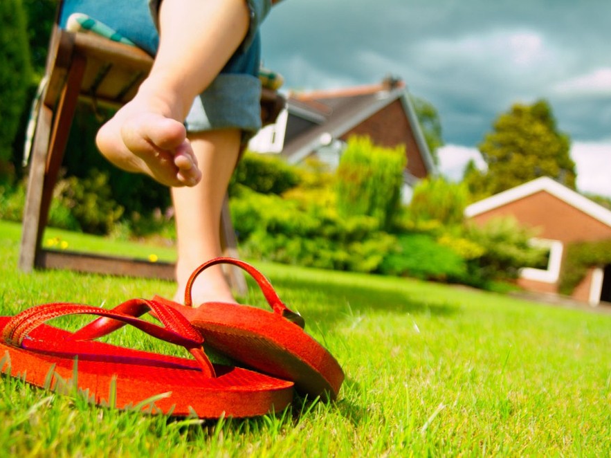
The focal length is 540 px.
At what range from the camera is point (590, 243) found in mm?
18414

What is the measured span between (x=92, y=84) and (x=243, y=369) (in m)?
1.64

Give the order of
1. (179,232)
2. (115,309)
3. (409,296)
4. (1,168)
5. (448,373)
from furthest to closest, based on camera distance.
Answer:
(1,168) > (409,296) > (179,232) > (448,373) > (115,309)

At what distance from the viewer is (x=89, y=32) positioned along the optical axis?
1.76 meters

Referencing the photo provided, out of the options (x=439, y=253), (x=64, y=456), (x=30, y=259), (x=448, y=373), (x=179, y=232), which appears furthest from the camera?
(x=439, y=253)

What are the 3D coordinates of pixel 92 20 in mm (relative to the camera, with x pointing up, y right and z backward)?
(683, -698, -1741)

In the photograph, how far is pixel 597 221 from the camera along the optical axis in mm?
18672

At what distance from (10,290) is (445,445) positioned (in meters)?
1.18

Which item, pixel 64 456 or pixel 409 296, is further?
pixel 409 296

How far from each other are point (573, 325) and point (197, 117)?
3.56m

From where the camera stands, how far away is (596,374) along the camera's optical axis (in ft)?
5.56

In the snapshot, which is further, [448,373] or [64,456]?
[448,373]

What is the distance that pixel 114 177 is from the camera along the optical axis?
24.7 feet

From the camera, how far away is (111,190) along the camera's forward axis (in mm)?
7537

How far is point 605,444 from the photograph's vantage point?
3.03 ft

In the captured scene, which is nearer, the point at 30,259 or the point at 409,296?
the point at 30,259

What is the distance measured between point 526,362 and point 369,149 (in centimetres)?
938

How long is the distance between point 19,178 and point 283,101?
6.42 meters

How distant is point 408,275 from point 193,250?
363 inches

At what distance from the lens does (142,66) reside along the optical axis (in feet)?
5.59

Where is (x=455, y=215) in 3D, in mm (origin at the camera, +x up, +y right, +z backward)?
(328, 3647, -13120)

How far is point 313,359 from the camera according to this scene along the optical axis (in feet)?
2.56

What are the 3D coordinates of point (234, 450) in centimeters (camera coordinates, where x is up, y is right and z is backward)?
(-27, -9, -65)
